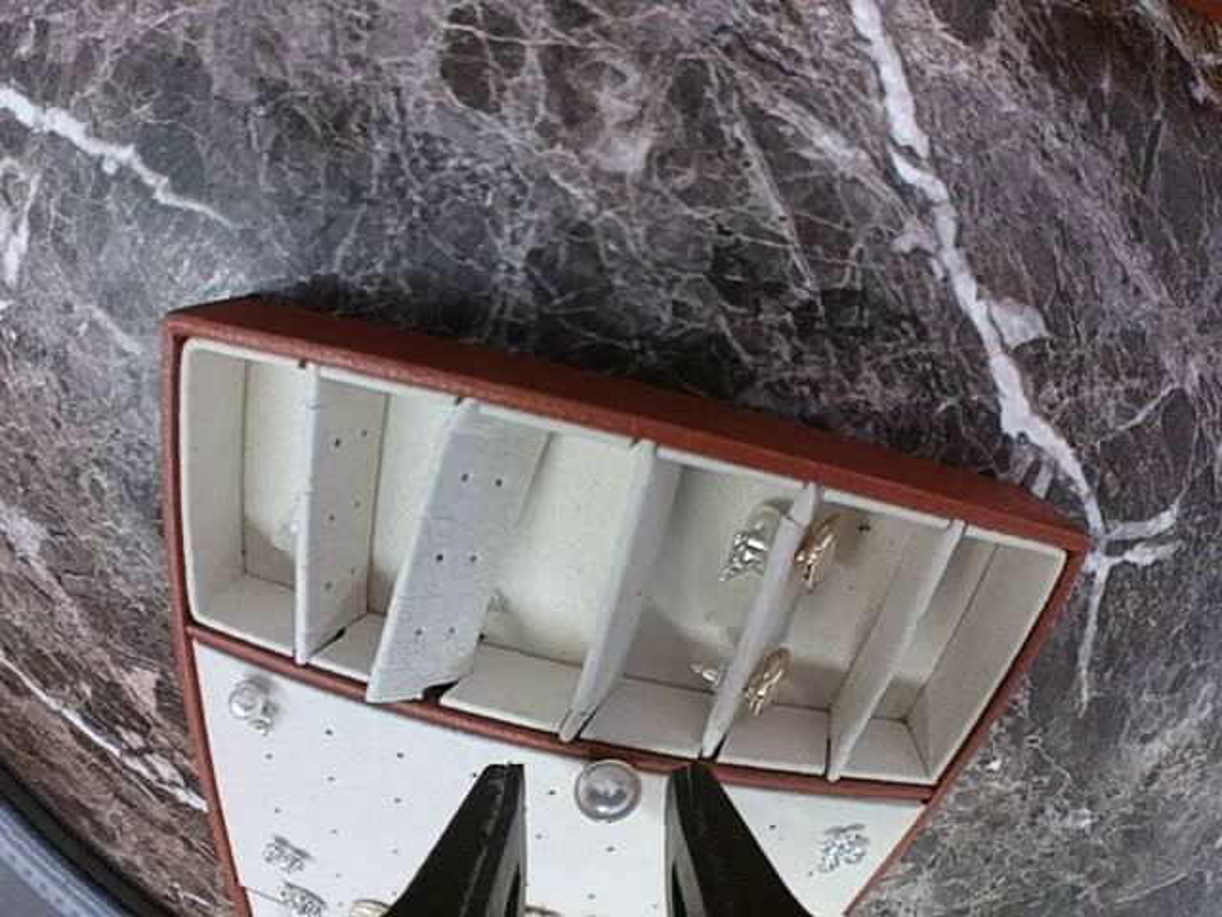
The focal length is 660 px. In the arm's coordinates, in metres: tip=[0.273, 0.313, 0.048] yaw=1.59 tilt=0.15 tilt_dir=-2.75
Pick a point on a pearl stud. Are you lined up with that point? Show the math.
Pearl stud: at (608, 789)
Going straight down, the gripper lands at: (599, 741)
Offset right in the picture ≈ 0.002 m
Offset up in the picture ≈ -0.006 m
Picture right, in the arm's axes = (cos(yaw), sin(yaw)) = (cos(1.59), sin(1.59)) = (-0.019, 1.000)
Picture up, in the arm's axes = (-sin(yaw), cos(yaw)) = (-1.000, -0.019)
Move = offset right * picture right + offset up * picture up = 0.002 * (-0.019, 1.000) + (-0.006) * (-1.000, -0.019) = (0.006, 0.002) m
Goal = tip + move = (0.273, 0.313) + (0.006, 0.002) = (0.279, 0.315) m
Distance to move = sqrt(0.006^2 + 0.002^2) = 0.006 m
Lined up (within 0.02 m)? 0.006 < 0.02, so yes
